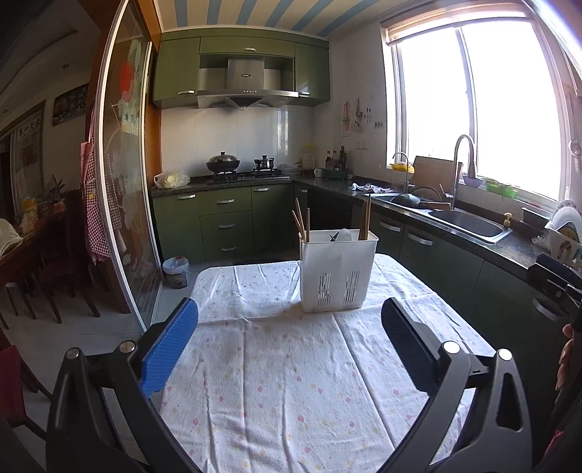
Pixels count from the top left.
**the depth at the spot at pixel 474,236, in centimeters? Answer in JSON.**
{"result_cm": 61.3}

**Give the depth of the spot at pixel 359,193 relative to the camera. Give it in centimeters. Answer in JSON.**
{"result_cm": 135.0}

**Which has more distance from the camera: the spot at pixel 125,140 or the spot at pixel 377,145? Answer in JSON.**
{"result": "spot at pixel 377,145"}

